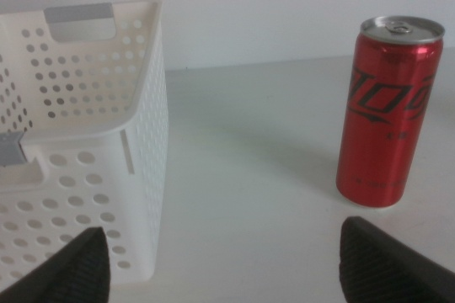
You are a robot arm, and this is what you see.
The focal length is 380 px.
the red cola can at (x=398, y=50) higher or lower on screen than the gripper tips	higher
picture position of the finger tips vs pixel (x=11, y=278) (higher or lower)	higher
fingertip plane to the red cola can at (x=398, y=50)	14.7cm
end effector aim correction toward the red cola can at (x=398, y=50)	right 11.1cm, up 4.1cm
